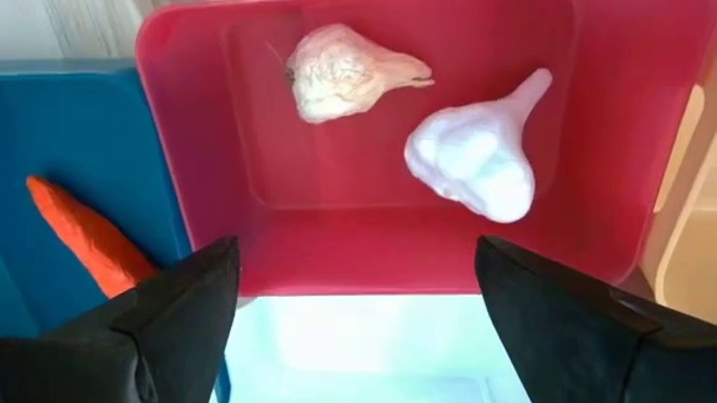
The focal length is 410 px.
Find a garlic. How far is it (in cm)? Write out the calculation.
Position in the image: (346, 69)
Opposite edges: (349, 28), (369, 109)
Apparent size = sqrt((369 - 349)**2 + (109 - 28)**2) = 83 px
Real size ~ 3.4 cm
Depth = focal length * real size / apparent size = 410 * 3.4 / 83 = 16.8 cm
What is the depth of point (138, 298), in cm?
7.1
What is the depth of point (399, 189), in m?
0.228
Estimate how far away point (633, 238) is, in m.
0.156
